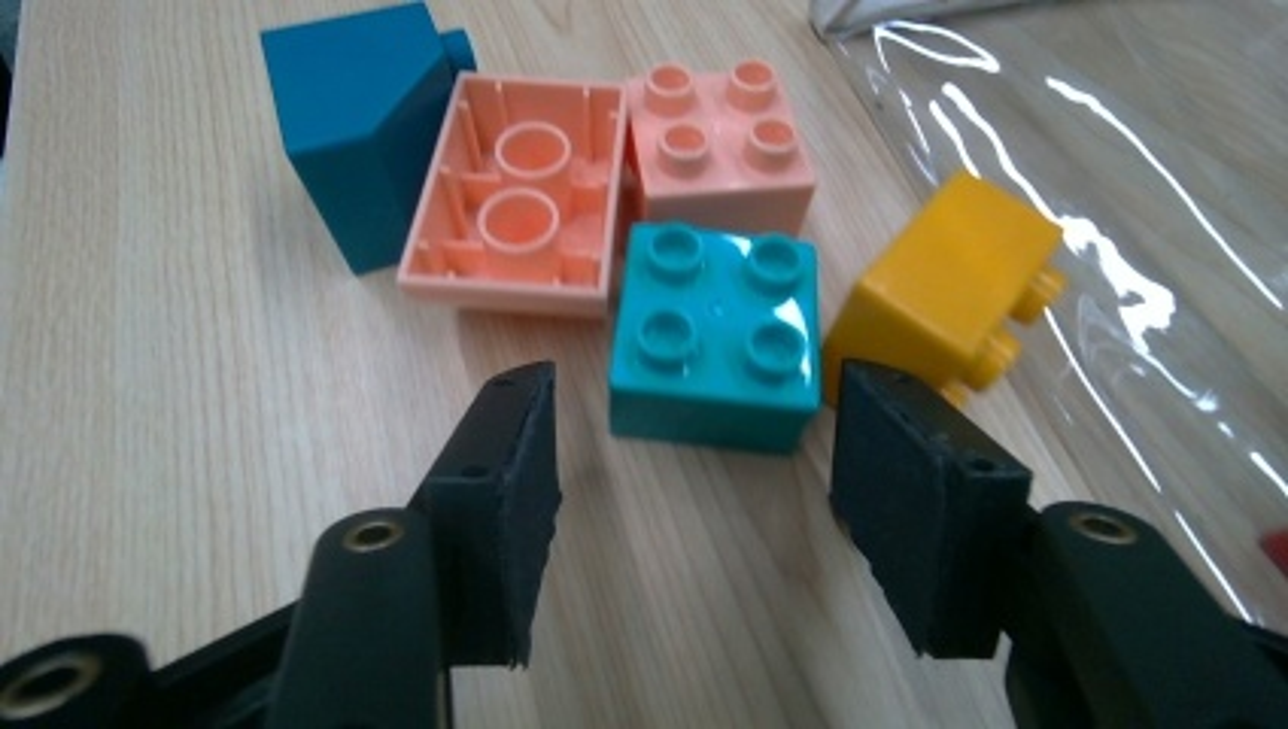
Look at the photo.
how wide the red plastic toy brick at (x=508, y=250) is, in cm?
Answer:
3.1 centimetres
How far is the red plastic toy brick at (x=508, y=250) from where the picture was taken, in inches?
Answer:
4.1 inches
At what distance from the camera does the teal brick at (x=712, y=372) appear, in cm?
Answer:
9.8 centimetres
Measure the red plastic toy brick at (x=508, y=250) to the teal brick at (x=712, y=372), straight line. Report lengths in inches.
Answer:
1.4 inches
